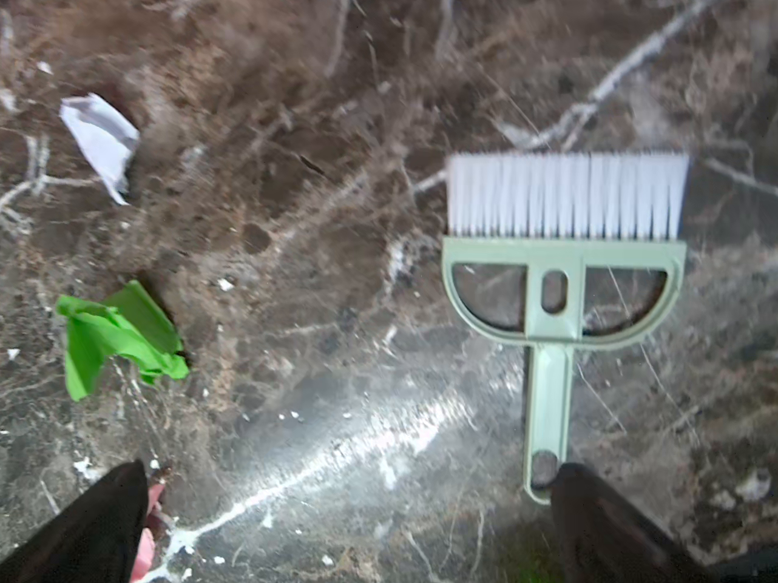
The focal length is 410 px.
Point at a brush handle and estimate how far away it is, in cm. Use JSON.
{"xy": [551, 358], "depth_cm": 20.3}
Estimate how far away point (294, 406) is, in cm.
23.1
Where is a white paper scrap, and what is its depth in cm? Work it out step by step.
Position in the image: (102, 130)
Edges: (85, 158), (133, 126)
Size in pixels = √((133 − 85)² + (158 − 126)²) = 58 px
Physical size ≈ 3.4 cm
Distance = focal length × physical size / size in pixels = 410 × 3.4 / 58 = 24.0 cm
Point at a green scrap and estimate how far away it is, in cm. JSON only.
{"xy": [127, 327], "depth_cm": 21.5}
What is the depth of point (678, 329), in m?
0.196
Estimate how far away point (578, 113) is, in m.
0.195
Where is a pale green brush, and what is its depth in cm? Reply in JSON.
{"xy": [567, 214], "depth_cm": 19.9}
